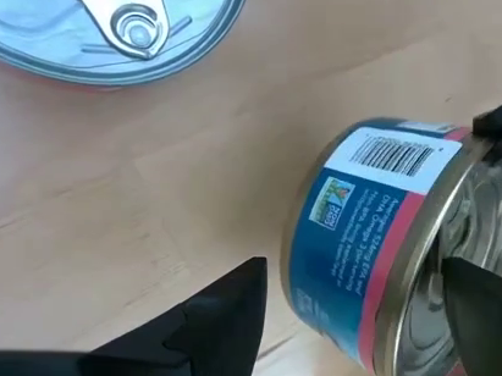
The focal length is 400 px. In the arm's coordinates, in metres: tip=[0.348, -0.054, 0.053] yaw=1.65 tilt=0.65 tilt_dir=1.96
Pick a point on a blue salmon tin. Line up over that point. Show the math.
Blue salmon tin: pixel (391, 249)
Going straight down, the gripper lands at: (346, 277)
Error right in the picture ≈ -0.002 m
Error up in the picture ≈ 0.012 m
Picture right, in the arm's axes = (cos(yaw), sin(yaw)) = (cos(1.65), sin(1.65)) = (-0.079, 0.997)
Picture up, in the arm's axes = (-sin(yaw), cos(yaw)) = (-0.997, -0.079)
Move = error right × picture right + error up × picture up = -0.002 × (-0.079, 0.997) + 0.012 × (-0.997, -0.079) = (-0.012, -0.003) m
New position = tip + move = (0.348, -0.054) + (-0.012, -0.003) = (0.336, -0.057) m
Distance to move = √((-0.012)² + (-0.003)²) = 0.012 m
Lined up to begin with (within 0.02 m)? 0.012 < 0.02, so yes
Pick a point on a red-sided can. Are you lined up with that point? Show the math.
Red-sided can: pixel (99, 29)
Going straight down, the gripper lands at: (346, 277)
Error right in the picture ≈ -0.052 m
Error up in the picture ≈ 0.063 m
Picture right, in the arm's axes = (cos(yaw), sin(yaw)) = (cos(1.65), sin(1.65)) = (-0.079, 0.997)
Picture up, in the arm's axes = (-sin(yaw), cos(yaw)) = (-0.997, -0.079)
Move = error right × picture right + error up × picture up = -0.052 × (-0.079, 0.997) + 0.063 × (-0.997, -0.079) = (-0.059, -0.057) m
New position = tip + move = (0.348, -0.054) + (-0.059, -0.057) = (0.289, -0.111) m
Distance to move = √((-0.059)² + (-0.057)²) = 0.082 m
Lined up (within 0.02 m)? 0.082 ≥ 0.02, so no
